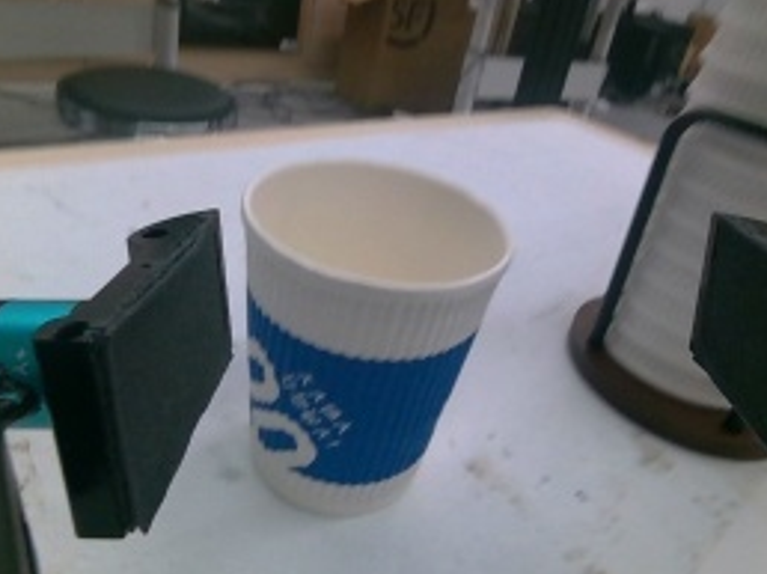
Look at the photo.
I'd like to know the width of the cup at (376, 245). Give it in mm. 61 millimeters
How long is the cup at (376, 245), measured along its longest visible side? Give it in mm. 108 millimeters
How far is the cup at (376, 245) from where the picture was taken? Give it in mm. 218 millimeters
